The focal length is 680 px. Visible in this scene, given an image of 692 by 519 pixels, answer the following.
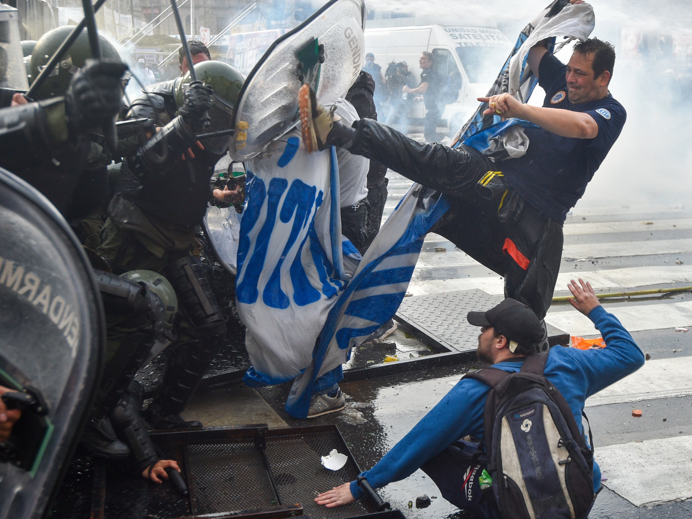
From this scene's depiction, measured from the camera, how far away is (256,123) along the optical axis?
3064 millimetres

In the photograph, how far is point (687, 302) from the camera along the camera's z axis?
6.06 metres

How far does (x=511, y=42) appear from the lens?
16.4 m

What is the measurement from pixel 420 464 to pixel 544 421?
1.69 ft

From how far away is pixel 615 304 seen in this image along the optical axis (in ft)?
19.7

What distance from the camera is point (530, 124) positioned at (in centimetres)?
334

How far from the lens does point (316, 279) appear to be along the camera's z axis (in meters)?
3.43

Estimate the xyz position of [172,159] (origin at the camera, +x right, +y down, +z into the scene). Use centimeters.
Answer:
(-73, -42, 290)

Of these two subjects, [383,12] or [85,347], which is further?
[383,12]

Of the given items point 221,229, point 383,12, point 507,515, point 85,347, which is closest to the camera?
point 85,347

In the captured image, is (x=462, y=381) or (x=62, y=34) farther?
(x=62, y=34)

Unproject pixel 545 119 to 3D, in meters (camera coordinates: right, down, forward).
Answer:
(0.90, -0.64, 3.04)

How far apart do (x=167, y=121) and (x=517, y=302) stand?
1827 mm

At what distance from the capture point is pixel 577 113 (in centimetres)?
308

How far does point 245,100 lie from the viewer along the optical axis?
2953 millimetres

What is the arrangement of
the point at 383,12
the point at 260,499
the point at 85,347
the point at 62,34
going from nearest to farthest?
the point at 85,347 → the point at 260,499 → the point at 62,34 → the point at 383,12

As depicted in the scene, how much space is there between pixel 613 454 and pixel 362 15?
2.55 meters

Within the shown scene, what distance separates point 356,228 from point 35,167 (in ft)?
7.34

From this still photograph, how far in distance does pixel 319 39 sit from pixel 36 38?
23.3ft

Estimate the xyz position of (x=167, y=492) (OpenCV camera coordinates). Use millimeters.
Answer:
(-702, 918, 2715)

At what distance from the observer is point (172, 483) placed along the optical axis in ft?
9.05

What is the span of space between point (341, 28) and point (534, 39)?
1.04 m

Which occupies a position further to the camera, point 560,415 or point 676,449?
point 676,449
